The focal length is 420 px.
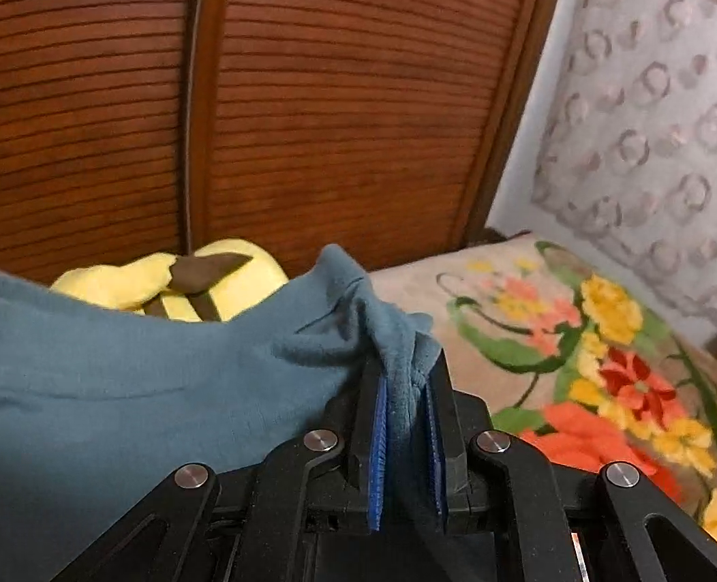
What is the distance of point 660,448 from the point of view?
62.4cm

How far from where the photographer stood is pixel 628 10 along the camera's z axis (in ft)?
3.88

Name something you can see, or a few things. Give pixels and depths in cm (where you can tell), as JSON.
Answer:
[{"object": "pants", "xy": [108, 413]}, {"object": "floral blanket", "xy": [619, 379], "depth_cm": 77.3}]

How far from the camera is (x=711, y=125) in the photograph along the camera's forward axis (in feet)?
3.57

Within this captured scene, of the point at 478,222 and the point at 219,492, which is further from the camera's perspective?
the point at 478,222

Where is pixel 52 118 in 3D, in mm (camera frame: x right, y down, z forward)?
(-449, -228, 447)

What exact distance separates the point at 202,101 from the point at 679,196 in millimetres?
1700

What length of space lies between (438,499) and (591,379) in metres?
0.85

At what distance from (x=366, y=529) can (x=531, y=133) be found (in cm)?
206.4

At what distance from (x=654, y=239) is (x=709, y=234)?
260 mm

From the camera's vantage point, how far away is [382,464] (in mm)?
87

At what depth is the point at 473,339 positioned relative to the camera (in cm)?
77.1

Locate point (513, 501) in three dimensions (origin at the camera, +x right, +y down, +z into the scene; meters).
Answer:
(0.026, 0.038, 0.063)

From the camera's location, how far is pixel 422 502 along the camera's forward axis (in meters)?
0.09

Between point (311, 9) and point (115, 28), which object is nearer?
point (115, 28)

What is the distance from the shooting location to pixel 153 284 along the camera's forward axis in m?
0.44

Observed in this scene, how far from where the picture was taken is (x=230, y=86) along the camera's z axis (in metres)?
0.55

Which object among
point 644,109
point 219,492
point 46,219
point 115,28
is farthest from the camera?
point 644,109
